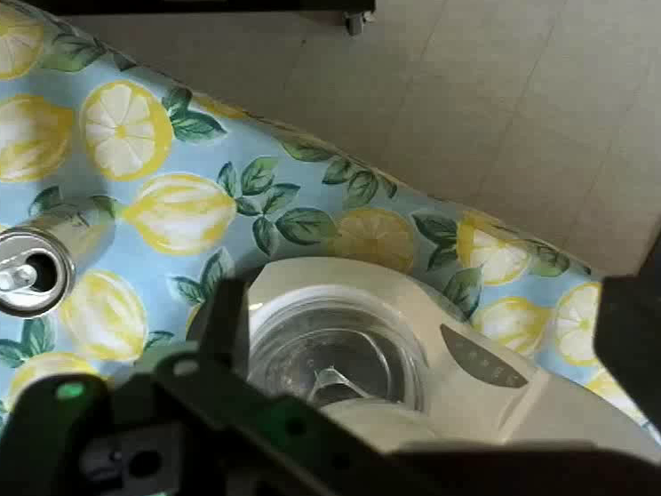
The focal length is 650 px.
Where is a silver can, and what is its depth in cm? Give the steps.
Pixel: (36, 259)
Edges: (32, 218), (68, 294)
Span in the image = √((68 - 32)² + (294 - 218)²) = 84 px
Actual span ≈ 5.2 cm
Distance from the camera = focal length × actual span / span in the image = 650 × 5.2 / 84 = 40.2 cm
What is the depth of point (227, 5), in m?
1.150
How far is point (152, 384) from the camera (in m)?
0.112
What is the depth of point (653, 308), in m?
0.137
